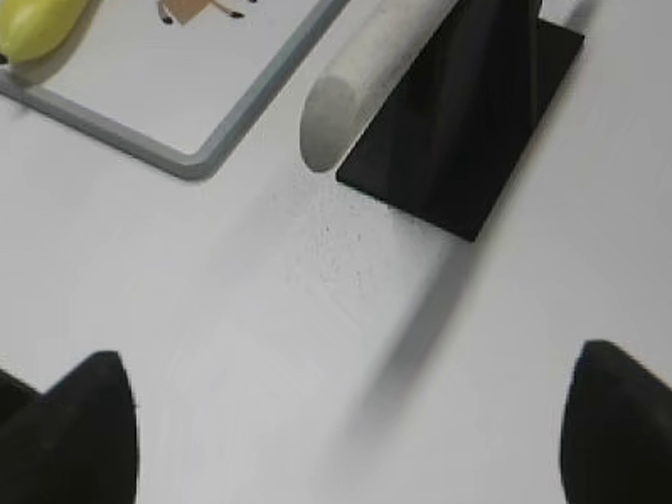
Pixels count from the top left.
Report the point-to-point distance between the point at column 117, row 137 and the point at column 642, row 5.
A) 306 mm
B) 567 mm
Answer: A) 306 mm
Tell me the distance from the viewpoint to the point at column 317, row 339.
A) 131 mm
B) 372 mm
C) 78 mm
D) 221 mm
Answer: B) 372 mm
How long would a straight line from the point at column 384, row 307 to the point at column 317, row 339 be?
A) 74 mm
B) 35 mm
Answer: B) 35 mm
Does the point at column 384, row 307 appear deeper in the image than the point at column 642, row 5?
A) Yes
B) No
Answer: B) No
